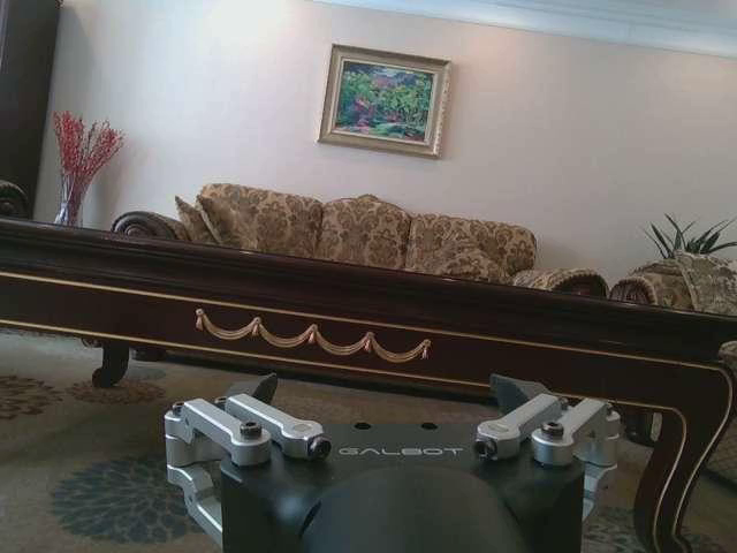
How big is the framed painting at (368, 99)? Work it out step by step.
Actual span ~ 78.2 cm
Edges: (326, 93), (445, 110)
Span in the image = sqrt((445 - 326)**2 + (110 - 93)**2) = 120 px
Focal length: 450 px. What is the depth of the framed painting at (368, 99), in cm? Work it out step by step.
Depth = focal length * actual span / span in the image = 450 * 78.2 / 120 = 293.2 cm
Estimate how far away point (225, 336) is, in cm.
86.4
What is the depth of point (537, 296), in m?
0.828
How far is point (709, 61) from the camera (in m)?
2.984
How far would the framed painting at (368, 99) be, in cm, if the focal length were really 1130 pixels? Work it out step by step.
Depth = focal length * actual span / span in the image = 1130 * 78.2 / 120 = 736.4 cm
